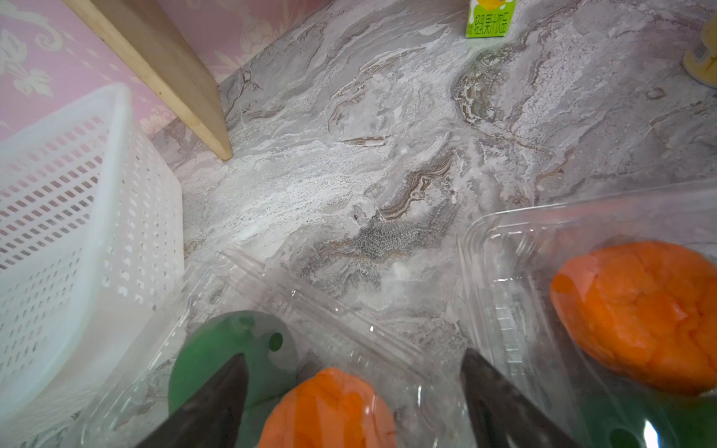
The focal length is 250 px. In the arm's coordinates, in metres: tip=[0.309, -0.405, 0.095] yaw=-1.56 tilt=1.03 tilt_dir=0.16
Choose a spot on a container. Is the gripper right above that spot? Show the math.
Container: pixel (516, 246)
Going straight down, the gripper lands at: (387, 371)
Offset right in the picture ≈ 0.098 m
Offset up in the picture ≈ 0.072 m
Picture right, in the arm's axes = (cos(yaw), sin(yaw)) = (cos(-1.56), sin(-1.56)) = (0.011, -1.000)
Picture up, in the arm's axes = (-sin(yaw), cos(yaw)) = (1.000, 0.011)
Move = offset right × picture right + offset up × picture up = 0.098 × (0.011, -1.000) + 0.072 × (1.000, 0.011) = (0.073, -0.097) m
Goal = tip + move = (0.309, -0.405) + (0.073, -0.097) = (0.382, -0.502) m
Length of the move = √(0.073² + (-0.097)²) = 0.121 m
Lined up (within 0.02 m)? 0.121 ≥ 0.02, so no
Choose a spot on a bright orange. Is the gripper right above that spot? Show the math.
Bright orange: pixel (633, 296)
Going straight down, the gripper lands at: (387, 371)
Offset right in the picture ≈ 0.120 m
Offset up in the picture ≈ 0.026 m
Picture right, in the arm's axes = (cos(yaw), sin(yaw)) = (cos(-1.56), sin(-1.56)) = (0.011, -1.000)
Picture up, in the arm's axes = (-sin(yaw), cos(yaw)) = (1.000, 0.011)
Move = offset right × picture right + offset up × picture up = 0.120 × (0.011, -1.000) + 0.026 × (1.000, 0.011) = (0.027, -0.120) m
Goal = tip + move = (0.309, -0.405) + (0.027, -0.120) = (0.336, -0.525) m
Length of the move = √(0.027² + (-0.120)²) = 0.123 m
Lined up (within 0.02 m)? 0.123 ≥ 0.02, so no
